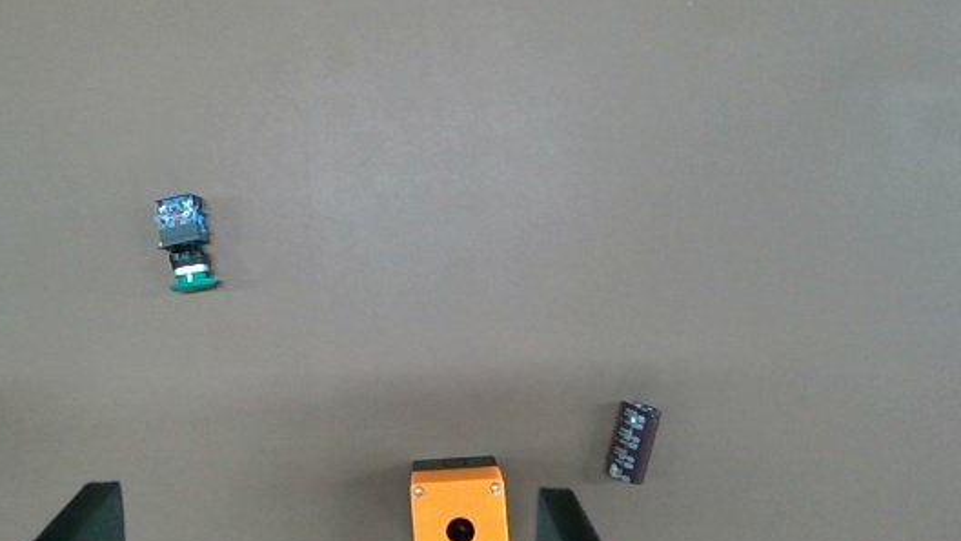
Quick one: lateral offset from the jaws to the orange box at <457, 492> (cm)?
Just about 7.2 cm to the right.
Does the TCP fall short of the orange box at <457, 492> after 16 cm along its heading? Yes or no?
yes
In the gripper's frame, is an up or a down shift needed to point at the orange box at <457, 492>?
The gripper should go down.
